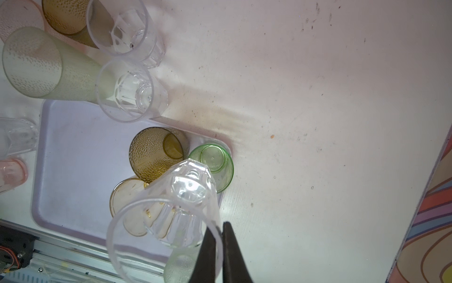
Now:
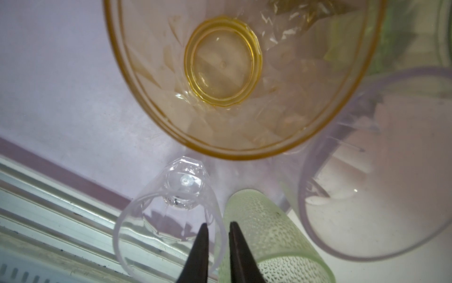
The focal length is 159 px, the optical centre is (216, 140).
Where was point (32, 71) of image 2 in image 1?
[94, 205]
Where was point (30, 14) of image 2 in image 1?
[92, 187]
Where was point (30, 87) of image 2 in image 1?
[94, 211]
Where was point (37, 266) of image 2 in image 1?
out of view
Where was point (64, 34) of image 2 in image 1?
[103, 190]
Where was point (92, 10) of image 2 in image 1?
[111, 180]
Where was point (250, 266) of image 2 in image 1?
on the gripper
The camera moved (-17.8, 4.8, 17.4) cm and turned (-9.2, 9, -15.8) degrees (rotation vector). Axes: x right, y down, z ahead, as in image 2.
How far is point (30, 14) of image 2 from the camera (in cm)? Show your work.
In image 1: (92, 187)
Lens distortion: small, but non-square pixels can throw off triangulation
Depth by eye ~ 11.6 cm
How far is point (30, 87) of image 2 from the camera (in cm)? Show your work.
In image 1: (94, 211)
Lens distortion: small, but non-square pixels can throw off triangulation
Depth by eye ~ 12.9 cm
